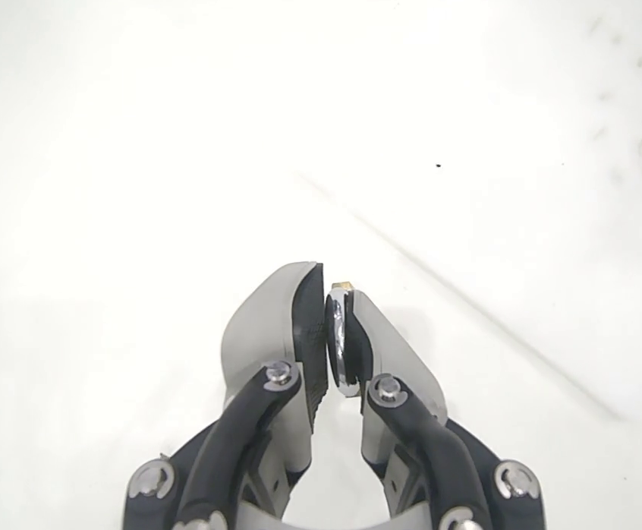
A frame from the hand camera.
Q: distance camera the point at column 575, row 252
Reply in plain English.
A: By my estimate, the point at column 575, row 252 is 16.6 centimetres from the camera.
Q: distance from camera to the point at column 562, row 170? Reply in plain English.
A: Measured from the camera, the point at column 562, row 170 is 17.2 centimetres away.
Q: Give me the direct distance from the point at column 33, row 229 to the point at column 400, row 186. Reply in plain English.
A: From the point at column 33, row 229 to the point at column 400, row 186 it is 18.5 centimetres.
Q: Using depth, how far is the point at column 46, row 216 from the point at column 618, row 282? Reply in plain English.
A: Going straight from the point at column 46, row 216 to the point at column 618, row 282 covers 28.4 centimetres.
